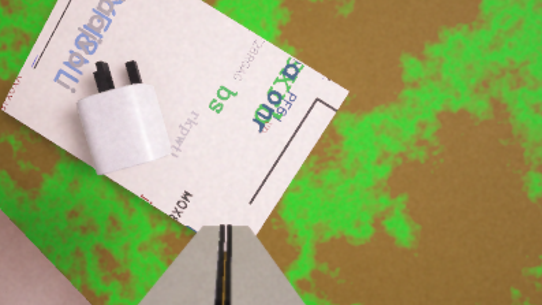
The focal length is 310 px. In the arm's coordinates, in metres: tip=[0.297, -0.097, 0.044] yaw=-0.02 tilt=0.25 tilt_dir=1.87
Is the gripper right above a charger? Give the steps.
Charger: at (123, 122)
Where the gripper would land: (241, 173)
Offset right in the image ≈ -0.066 m
Offset up in the image ≈ 0.034 m
Image right, in the arm's axes = (cos(yaw), sin(yaw)) = (cos(-0.02), sin(-0.02)) = (1.000, -0.020)
Image up, in the arm's axes = (-sin(yaw), cos(yaw)) = (0.020, 1.000)
Move = offset right × image right + offset up × image up = -0.066 × (1.000, -0.020) + 0.034 × (0.020, 1.000) = (-0.065, 0.035) m
Goal = tip + move = (0.297, -0.097) + (-0.065, 0.035) = (0.232, -0.062) m
Distance to move = √((-0.065)² + 0.035²) = 0.074 m
Lined up (within 0.02 m)? 0.074 ≥ 0.02, so no
